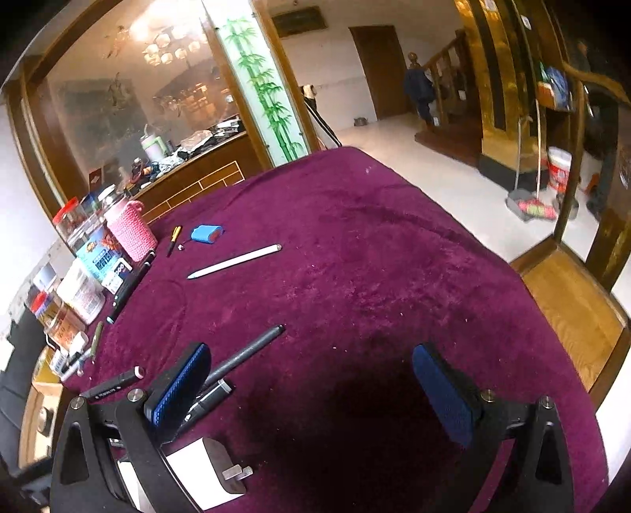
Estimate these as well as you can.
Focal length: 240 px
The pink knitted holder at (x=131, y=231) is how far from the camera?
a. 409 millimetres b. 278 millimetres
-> a
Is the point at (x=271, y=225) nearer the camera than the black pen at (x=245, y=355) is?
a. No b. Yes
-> a
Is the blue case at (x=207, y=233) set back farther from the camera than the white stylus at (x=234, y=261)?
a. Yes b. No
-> a
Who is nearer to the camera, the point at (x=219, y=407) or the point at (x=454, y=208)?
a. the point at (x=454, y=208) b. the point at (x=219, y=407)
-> b
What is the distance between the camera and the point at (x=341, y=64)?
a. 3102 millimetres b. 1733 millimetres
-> a
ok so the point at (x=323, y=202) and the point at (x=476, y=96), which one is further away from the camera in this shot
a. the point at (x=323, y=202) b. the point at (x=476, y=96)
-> b
